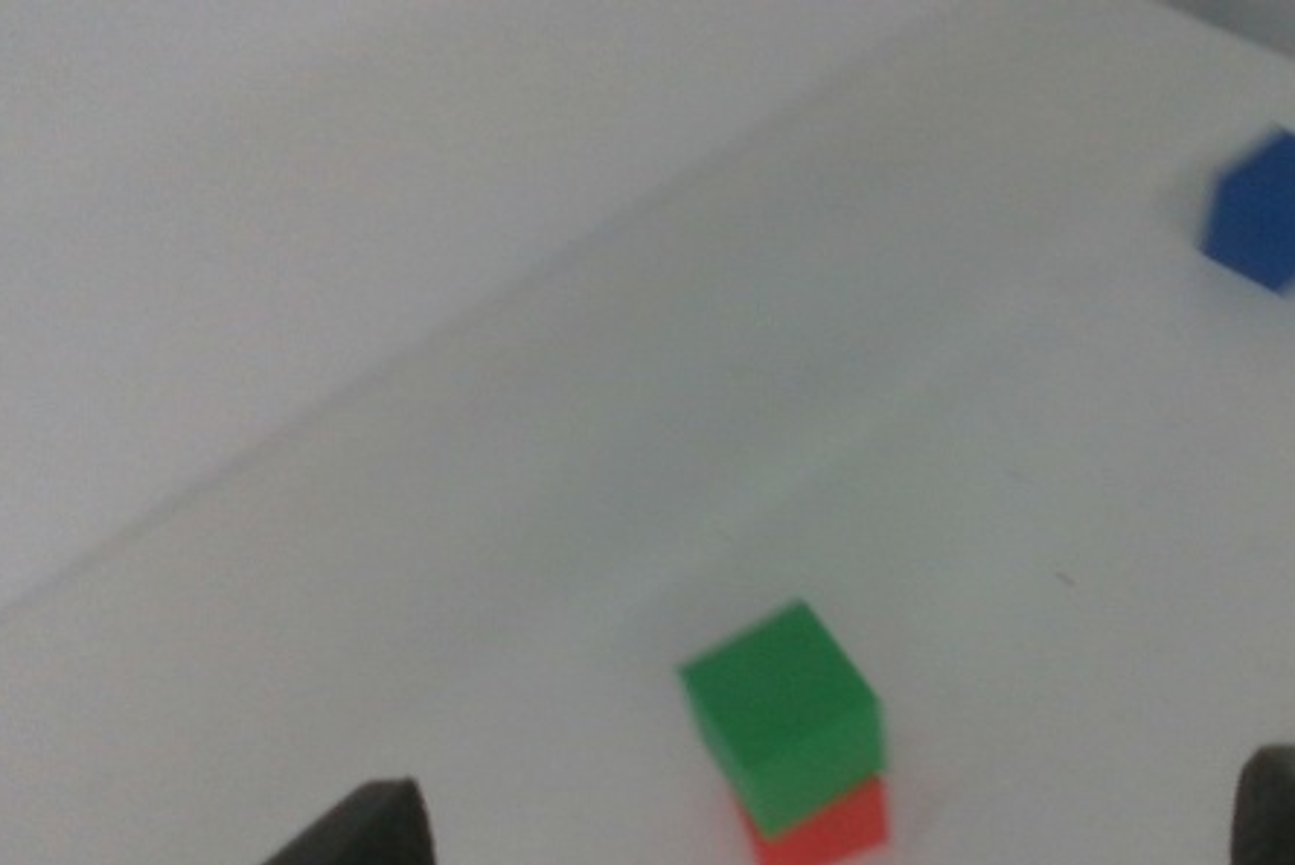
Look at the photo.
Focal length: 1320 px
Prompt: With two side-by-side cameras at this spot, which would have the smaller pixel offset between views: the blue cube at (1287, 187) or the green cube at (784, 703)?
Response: The blue cube.

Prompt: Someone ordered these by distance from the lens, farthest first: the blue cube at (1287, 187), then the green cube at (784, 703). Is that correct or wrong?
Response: Correct.

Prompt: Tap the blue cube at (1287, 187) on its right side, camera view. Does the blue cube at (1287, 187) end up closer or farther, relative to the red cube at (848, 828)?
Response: Closer.

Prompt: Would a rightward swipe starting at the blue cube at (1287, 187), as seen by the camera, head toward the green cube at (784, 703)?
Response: No.

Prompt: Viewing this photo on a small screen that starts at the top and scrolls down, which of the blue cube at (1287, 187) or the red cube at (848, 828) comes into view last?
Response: The red cube.

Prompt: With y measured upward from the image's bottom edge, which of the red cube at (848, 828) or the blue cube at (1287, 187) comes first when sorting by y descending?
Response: The blue cube.

